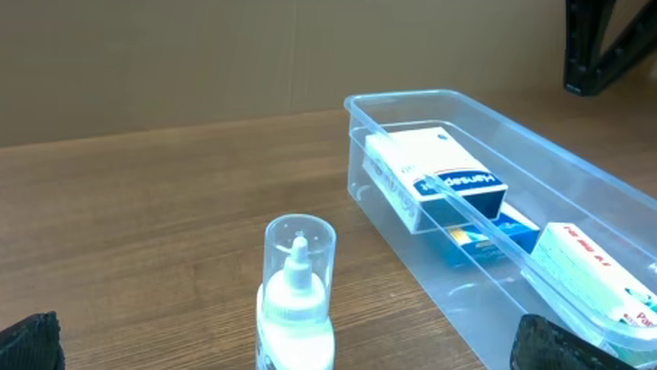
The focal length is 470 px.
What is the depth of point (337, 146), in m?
0.578
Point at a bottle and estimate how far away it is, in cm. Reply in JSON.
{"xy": [293, 294], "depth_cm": 18.6}
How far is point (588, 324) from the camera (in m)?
0.213
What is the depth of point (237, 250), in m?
0.401
